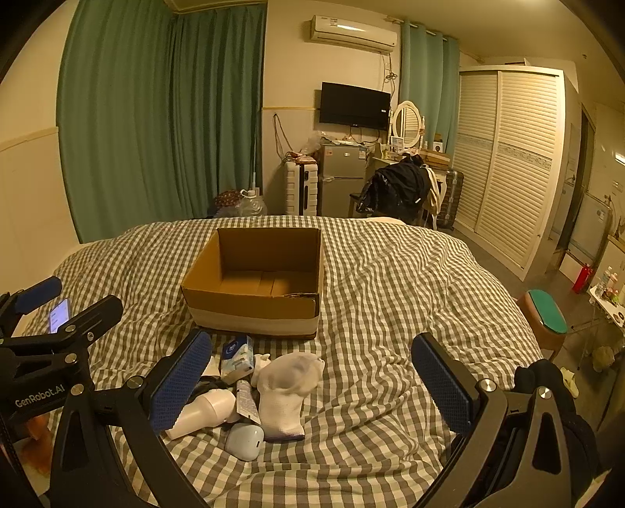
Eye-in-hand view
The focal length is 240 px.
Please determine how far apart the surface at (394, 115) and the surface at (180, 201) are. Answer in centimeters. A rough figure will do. About 239 cm
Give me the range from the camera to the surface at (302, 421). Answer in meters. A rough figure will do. About 0.24 m
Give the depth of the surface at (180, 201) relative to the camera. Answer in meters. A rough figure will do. About 2.16 m
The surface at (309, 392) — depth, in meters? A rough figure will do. About 0.25 m
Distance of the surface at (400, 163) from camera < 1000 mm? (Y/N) N
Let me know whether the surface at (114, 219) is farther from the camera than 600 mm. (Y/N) Y
